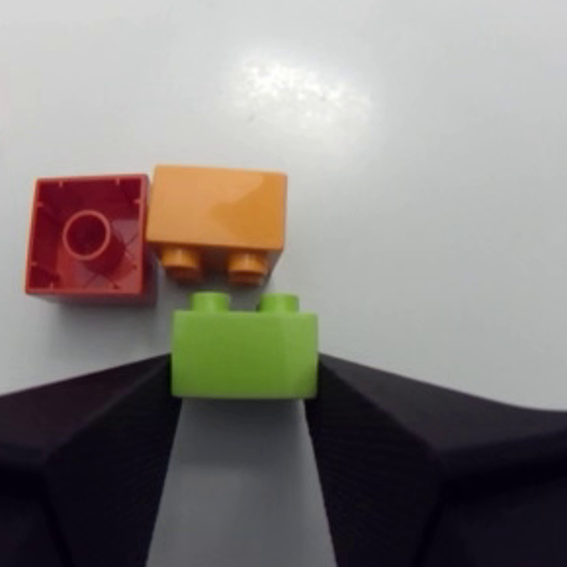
Query: Can u tell how long the lime brick seen at (245, 341) is
(in inches)
Result: Approx. 1.3 inches.
Query: Estimate the distance from the camera to the red brick seen at (88, 241). (in inches)
Result: Approx. 4.6 inches.
Query: The lime brick seen at (245, 341): how wide? (in inches)
Result: Approx. 0.8 inches.
